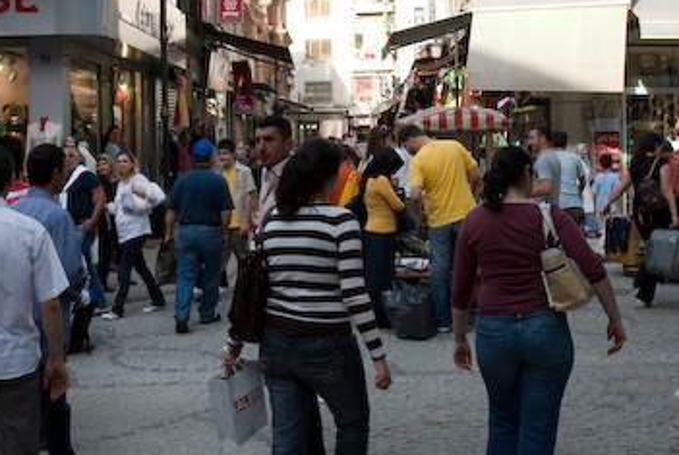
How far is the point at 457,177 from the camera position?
925cm

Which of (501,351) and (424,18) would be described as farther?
(424,18)

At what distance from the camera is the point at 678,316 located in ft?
33.3

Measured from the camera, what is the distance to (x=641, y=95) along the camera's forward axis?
19.9m

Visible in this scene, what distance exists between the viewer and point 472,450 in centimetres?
593

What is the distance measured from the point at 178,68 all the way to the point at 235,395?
19.0 meters

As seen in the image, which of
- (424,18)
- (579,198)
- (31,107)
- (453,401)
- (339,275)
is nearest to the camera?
(339,275)

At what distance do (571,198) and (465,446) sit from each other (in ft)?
22.0

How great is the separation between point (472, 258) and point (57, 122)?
1079 centimetres

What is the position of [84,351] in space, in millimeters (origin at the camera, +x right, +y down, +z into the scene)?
(-2170, 1049, 8883)

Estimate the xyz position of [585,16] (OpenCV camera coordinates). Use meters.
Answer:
(4.28, -3.69, 18.40)

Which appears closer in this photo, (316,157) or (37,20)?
(316,157)

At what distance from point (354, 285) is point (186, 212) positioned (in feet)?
18.2

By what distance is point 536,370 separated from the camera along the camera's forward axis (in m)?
4.45

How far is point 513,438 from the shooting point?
4.71 m

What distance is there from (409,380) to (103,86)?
1134 cm

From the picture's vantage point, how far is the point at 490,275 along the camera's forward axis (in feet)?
15.0

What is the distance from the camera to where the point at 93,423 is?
22.0 ft

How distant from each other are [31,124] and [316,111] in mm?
50816

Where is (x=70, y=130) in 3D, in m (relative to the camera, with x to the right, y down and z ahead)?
(-3.84, -1.38, 14.78)

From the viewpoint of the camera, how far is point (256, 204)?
11.6m

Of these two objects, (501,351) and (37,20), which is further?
(37,20)

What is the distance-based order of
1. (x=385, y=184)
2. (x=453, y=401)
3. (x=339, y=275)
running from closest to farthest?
(x=339, y=275) < (x=453, y=401) < (x=385, y=184)
